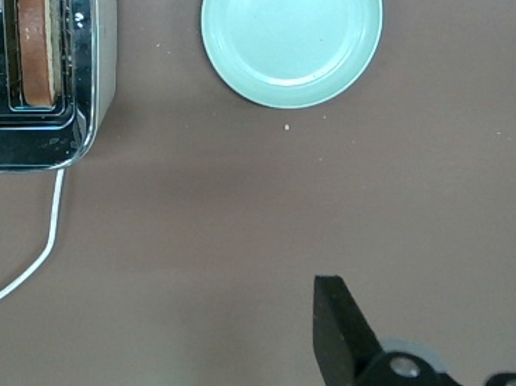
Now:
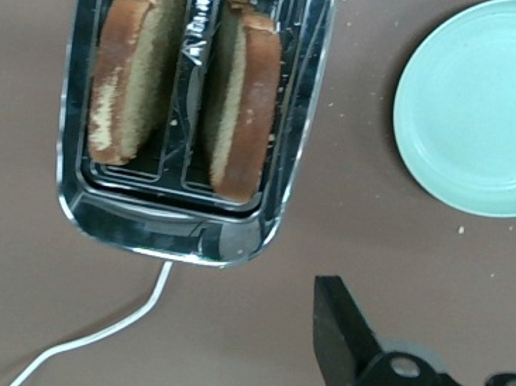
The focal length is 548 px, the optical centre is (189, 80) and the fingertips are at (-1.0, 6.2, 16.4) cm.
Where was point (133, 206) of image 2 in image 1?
out of view
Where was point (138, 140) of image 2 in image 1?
out of view
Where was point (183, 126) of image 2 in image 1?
[0, 62]
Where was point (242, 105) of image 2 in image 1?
[21, 27]
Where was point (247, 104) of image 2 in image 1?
[24, 25]
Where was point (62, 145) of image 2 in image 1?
out of view
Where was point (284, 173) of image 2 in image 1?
[84, 82]
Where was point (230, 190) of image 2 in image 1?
[33, 97]
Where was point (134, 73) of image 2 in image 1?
out of view
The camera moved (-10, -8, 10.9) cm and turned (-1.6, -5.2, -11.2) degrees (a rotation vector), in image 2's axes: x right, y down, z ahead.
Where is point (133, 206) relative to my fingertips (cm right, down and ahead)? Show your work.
In image 1: out of view, so can't triangulate
Depth by eye: about 34.8 cm
Right of the camera = (x - centre x) * depth / focal length = (133 - 189) * 34.8 / 548 = -3.6 cm
Down from the camera = (y - centre y) * depth / focal length = (206 - 80) * 34.8 / 548 = 8.0 cm
From the fingertips = (right, down, depth) - fingertips = (-3.6, 8.0, 34.8) - (-1.0, 6.2, 16.4) = (-2.6, 1.8, 18.4) cm
Between the fingers? no
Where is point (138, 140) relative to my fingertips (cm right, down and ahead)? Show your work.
In image 1: out of view, so can't triangulate
Depth by eye: about 34.2 cm
Right of the camera = (x - centre x) * depth / focal length = (138 - 189) * 34.2 / 548 = -3.2 cm
Down from the camera = (y - centre y) * depth / focal length = (140 - 80) * 34.2 / 548 = 3.7 cm
From the fingertips = (right, down, depth) - fingertips = (-3.2, 3.7, 34.2) - (-1.0, 6.2, 16.4) = (-2.2, -2.5, 17.8) cm
Between the fingers? no
